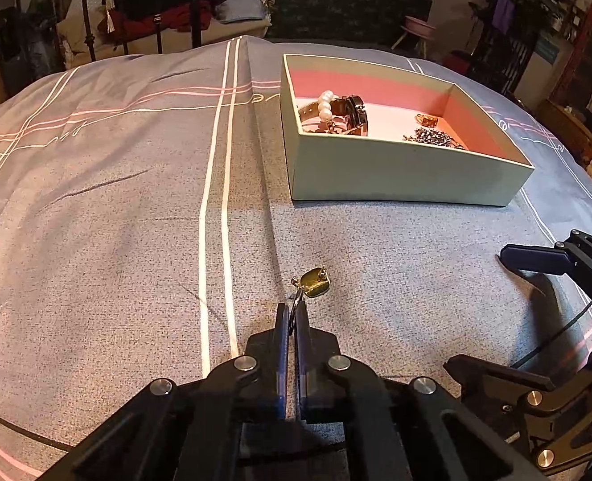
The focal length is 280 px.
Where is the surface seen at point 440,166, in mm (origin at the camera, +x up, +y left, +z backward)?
(47, -93, -153)

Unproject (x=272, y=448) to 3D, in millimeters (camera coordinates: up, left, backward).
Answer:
(-83, 9, -86)

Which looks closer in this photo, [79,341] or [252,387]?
[252,387]

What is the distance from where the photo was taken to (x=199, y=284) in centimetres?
13.2

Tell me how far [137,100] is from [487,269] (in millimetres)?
374

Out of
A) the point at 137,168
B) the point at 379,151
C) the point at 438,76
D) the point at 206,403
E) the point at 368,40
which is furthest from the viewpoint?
the point at 368,40

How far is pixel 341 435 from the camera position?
0.091m

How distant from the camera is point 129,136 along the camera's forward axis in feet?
0.668

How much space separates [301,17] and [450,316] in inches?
101.98

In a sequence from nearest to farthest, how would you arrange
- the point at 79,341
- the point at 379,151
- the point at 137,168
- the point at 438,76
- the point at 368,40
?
the point at 79,341, the point at 379,151, the point at 137,168, the point at 438,76, the point at 368,40

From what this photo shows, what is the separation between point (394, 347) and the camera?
11.8 cm

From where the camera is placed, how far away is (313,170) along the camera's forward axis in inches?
6.00

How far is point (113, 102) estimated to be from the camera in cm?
24.9

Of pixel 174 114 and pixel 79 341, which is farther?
pixel 174 114

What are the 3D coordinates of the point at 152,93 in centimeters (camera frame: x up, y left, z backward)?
(17.1, 16.6, -25.3)

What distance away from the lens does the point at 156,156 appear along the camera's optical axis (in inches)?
7.50

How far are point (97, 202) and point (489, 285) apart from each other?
0.272 metres

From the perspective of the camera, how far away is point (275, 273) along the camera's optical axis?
0.140m

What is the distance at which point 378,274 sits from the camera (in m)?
0.142

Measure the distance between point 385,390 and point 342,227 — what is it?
0.351 feet

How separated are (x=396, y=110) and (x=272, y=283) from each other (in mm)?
241

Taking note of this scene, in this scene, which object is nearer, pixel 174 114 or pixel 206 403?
pixel 206 403

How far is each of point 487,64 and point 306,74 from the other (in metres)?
2.292
